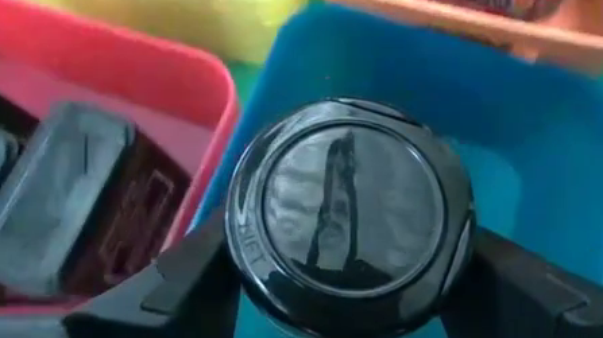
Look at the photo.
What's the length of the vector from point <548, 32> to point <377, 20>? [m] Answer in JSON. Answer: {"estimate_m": 0.059}
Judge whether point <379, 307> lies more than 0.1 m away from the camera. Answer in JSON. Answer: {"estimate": false}
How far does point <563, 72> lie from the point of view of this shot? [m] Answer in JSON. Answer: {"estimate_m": 0.160}
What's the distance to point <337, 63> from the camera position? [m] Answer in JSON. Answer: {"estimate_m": 0.200}
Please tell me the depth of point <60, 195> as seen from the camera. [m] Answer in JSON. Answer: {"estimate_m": 0.133}
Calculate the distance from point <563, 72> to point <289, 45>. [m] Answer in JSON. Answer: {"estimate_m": 0.102}
